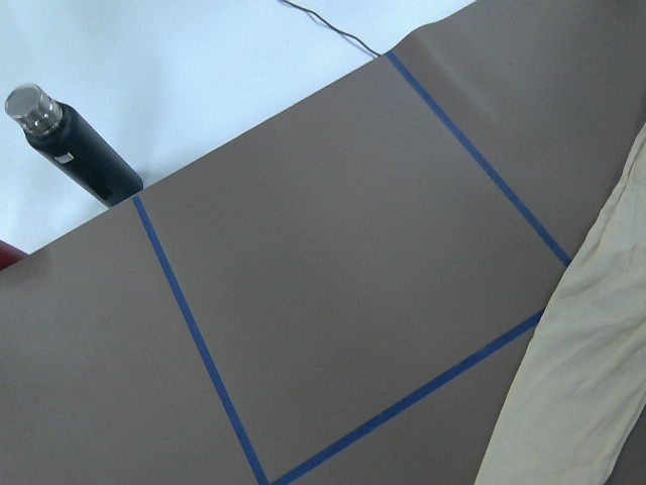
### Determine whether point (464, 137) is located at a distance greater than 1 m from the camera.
no

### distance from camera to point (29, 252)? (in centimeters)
Point (29, 252) sits about 67.1 cm away.

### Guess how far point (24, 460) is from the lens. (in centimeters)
I'd estimate 52.6 cm.

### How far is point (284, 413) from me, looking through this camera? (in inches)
Somewhere near 20.2 in.

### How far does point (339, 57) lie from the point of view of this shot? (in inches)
Roughly 29.8 in from the viewpoint.

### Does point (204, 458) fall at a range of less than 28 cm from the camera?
no

